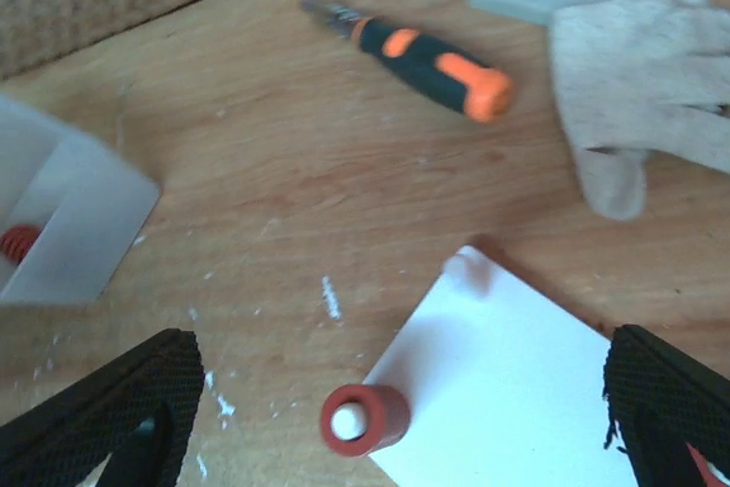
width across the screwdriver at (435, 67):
0.031 m.
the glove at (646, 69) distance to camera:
0.287 m.
